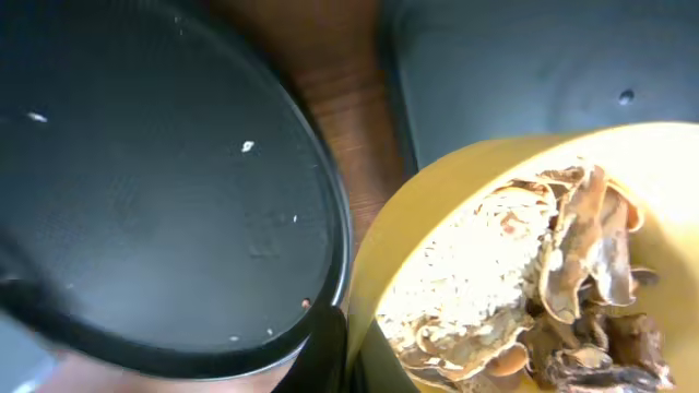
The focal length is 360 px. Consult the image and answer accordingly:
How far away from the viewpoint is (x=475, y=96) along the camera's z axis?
0.701ft

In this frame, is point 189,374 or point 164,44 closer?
point 164,44

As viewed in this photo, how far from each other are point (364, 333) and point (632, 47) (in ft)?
0.727

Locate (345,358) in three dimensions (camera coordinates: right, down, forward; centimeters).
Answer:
(0.0, 3.4, 7.4)

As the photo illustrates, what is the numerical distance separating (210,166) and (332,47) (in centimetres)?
12.1

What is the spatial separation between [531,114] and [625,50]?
0.055 m

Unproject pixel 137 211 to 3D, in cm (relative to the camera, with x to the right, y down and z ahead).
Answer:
(-16.7, 1.3, 28.2)

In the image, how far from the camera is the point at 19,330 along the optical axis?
0.364 meters

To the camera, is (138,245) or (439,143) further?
(138,245)

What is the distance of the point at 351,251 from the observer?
0.897 feet

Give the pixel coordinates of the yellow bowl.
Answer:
[410, 218]

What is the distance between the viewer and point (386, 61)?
8.20 inches

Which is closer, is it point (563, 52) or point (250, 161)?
point (563, 52)

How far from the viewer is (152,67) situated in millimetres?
225

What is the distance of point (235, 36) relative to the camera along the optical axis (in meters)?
0.211

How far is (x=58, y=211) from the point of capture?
0.953ft

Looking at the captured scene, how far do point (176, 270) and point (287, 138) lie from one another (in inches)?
6.51

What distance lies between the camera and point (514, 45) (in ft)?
0.651
